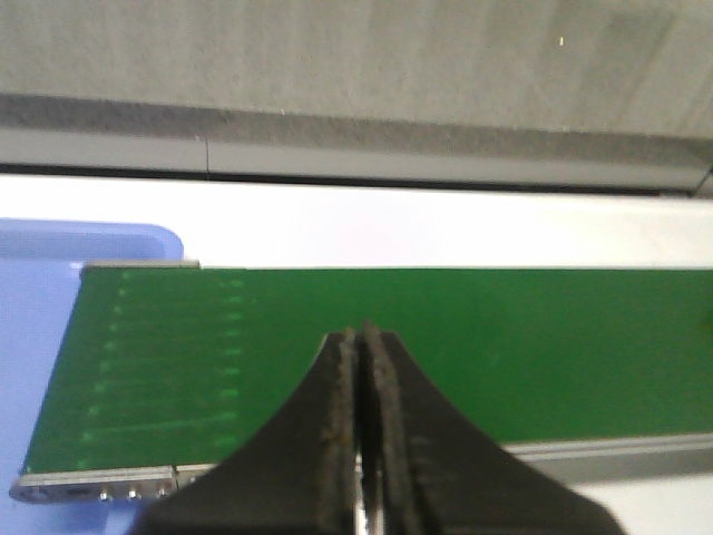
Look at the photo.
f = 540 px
[request] Tell me how far it is between the spot at (x=84, y=453) and the spot at (x=45, y=336). Measure in centimetres.
[reply] 15.7 cm
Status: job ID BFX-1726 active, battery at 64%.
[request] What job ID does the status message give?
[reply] BFX-1726
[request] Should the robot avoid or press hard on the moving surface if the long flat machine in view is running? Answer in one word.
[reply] Avoid
[request] What's the depth to the spot at (x=45, y=336)? Measure in centimetres.
[reply] 41.7 cm
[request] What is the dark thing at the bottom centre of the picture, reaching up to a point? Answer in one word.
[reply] Gripper
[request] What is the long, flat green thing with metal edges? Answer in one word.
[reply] Conveyor
[request] Is the spot at (x=188, y=249) out past 20 cm from the camera? Reply YES or NO.
[reply] YES
[request] How far off is the spot at (x=173, y=386) from whoever took this picture? Measure in centimetres.
[reply] 33.0 cm
